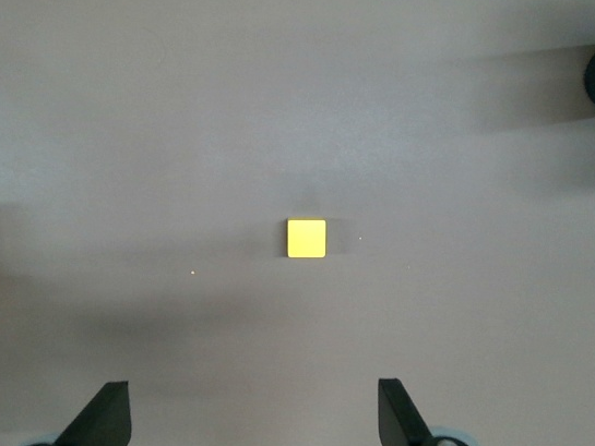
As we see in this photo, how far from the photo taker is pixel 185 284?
0.609m

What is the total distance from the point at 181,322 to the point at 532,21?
64.2cm

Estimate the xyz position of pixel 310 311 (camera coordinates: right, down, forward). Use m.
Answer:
(0.019, 0.130, 0.617)

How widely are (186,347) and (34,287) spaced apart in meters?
0.241

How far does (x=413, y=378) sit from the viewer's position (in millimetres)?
631

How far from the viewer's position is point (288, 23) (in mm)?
574

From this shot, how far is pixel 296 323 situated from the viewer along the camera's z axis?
0.619 metres

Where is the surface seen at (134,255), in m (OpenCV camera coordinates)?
(-0.236, 0.048, 0.603)

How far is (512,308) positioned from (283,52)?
0.490m

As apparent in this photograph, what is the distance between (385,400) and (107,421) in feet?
0.290

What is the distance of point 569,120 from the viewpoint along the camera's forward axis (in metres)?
0.596

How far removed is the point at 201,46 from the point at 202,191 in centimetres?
19.7

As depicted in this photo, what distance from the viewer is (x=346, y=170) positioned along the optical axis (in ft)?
1.959

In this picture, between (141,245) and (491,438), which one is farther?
(491,438)

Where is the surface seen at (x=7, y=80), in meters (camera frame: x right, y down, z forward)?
(-0.404, -0.199, 0.572)

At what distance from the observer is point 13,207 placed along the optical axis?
0.591 meters

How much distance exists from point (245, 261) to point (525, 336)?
16.85 inches

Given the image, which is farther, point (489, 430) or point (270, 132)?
point (489, 430)

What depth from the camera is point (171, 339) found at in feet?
2.025

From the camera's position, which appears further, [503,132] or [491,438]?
[491,438]

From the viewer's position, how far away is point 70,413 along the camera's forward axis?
625 mm
